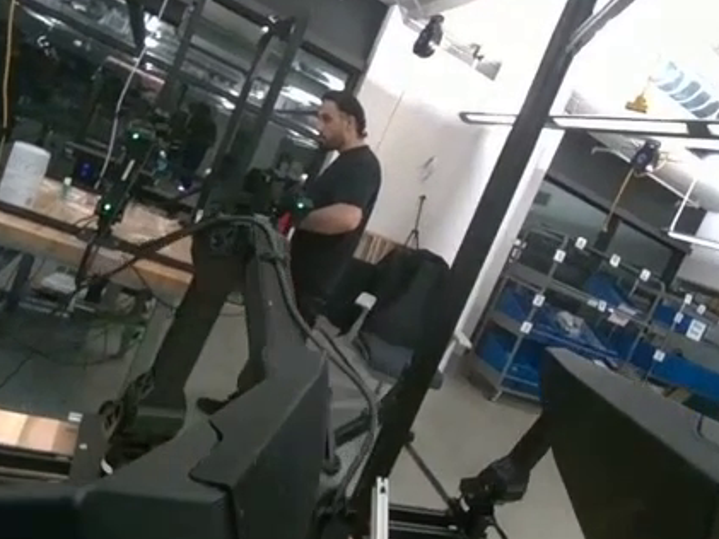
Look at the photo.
Camera-to-spot at (x=682, y=333) range? (Unit: feet) Leave out the unit.
16.5

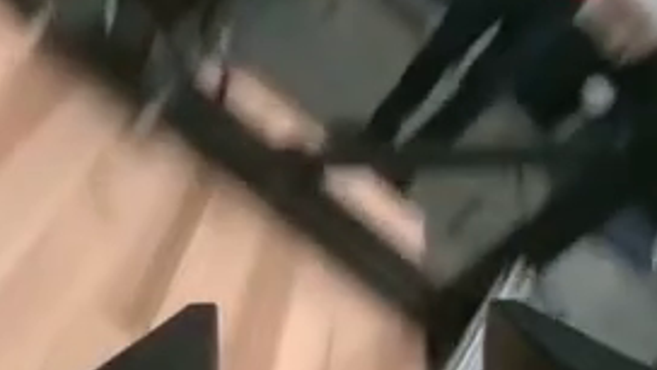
Camera-to-spot at (x=15, y=226) range? (Unit: feet) Leave out the unit.
1.5

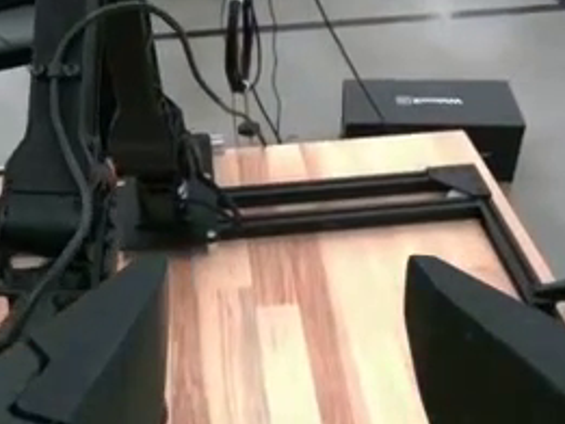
Camera-to-spot at (x=18, y=171) range? (Unit: feet) Leave out the unit.
1.5

